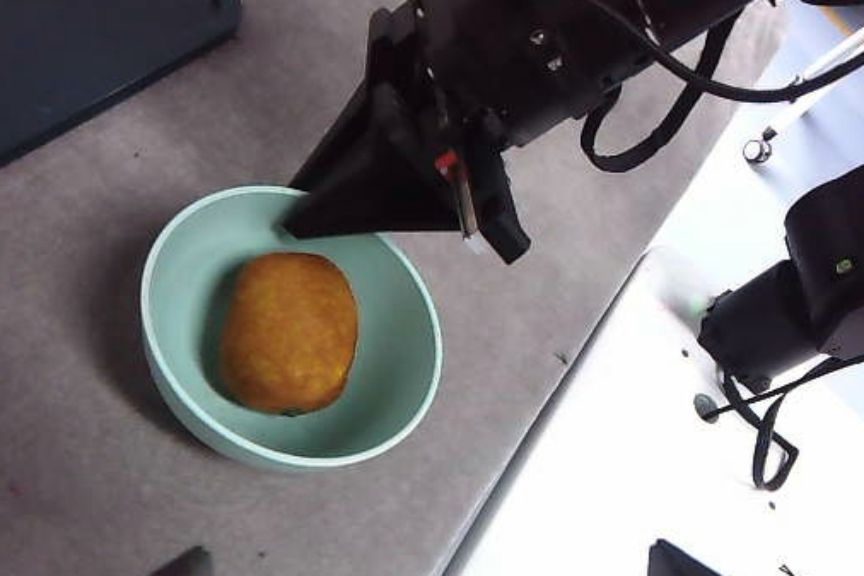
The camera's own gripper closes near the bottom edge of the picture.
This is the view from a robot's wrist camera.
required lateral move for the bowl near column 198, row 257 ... Left
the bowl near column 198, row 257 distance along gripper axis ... 0.21 meters
